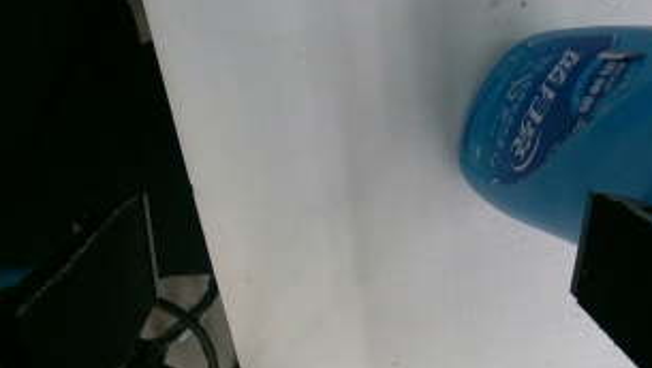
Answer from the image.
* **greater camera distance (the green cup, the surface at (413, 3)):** Green cup not visible
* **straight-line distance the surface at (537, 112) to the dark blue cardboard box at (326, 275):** Not in this picture
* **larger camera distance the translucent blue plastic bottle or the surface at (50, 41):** The surface at (50, 41)
